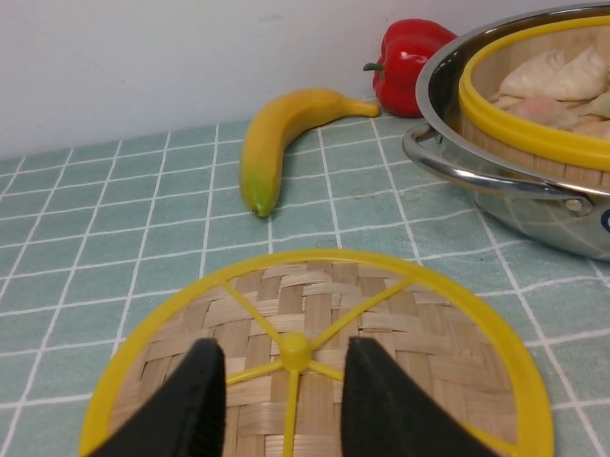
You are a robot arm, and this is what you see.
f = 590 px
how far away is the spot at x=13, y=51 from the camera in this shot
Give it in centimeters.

Close to 52 centimeters.

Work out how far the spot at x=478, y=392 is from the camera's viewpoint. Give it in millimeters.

Roughly 267 millimeters.

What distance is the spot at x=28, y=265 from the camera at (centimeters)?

Somewhere near 43 centimeters.

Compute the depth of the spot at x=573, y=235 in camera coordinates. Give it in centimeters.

33 centimeters or so.

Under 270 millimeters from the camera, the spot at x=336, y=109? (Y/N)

N

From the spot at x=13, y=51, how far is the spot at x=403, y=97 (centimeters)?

approx 34 centimeters

